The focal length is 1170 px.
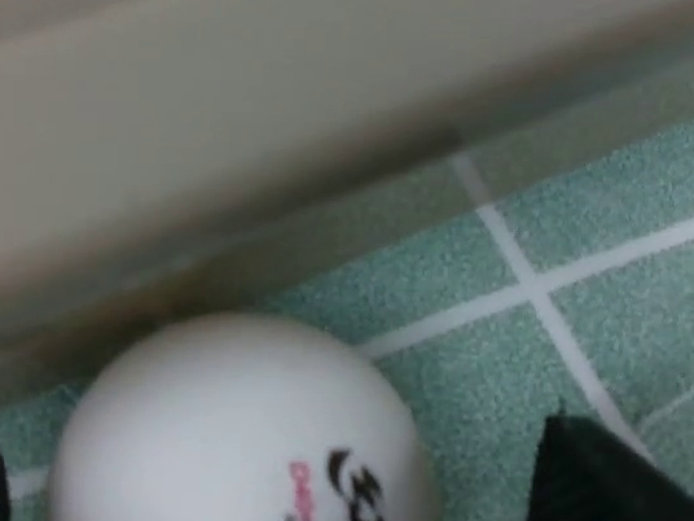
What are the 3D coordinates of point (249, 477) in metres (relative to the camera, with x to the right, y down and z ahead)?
(-0.009, 0.020, 0.107)

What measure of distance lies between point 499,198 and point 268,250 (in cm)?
5.0

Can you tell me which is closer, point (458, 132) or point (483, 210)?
point (458, 132)

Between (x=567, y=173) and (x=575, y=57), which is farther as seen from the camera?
(x=567, y=173)

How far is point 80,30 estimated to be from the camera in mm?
61

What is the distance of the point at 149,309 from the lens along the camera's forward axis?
0.435 ft

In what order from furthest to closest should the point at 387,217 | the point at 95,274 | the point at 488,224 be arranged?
the point at 488,224 > the point at 387,217 > the point at 95,274

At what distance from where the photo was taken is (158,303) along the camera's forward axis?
5.18 inches

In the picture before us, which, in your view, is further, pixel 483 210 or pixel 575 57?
pixel 483 210

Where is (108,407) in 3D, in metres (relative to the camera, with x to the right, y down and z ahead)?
(-0.023, 0.014, 0.114)

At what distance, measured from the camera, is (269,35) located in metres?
0.062

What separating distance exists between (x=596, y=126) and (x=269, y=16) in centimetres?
9.4

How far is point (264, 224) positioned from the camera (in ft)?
0.202

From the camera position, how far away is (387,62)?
0.205ft

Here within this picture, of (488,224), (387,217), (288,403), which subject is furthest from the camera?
(488,224)

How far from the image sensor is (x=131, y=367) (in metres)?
0.118

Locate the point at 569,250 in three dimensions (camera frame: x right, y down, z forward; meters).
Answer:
(0.031, -0.001, 0.168)

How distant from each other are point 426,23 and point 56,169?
0.86 inches

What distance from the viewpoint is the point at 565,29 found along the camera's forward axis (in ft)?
0.214

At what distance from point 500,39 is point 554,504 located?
61 millimetres

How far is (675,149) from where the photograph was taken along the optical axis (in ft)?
0.590

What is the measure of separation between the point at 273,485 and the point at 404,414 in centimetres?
2.2

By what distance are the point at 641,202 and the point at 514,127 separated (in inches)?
4.38
